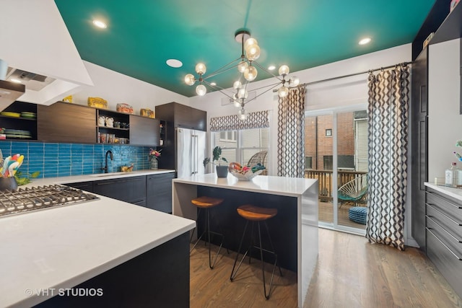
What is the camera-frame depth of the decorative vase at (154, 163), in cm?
403.9
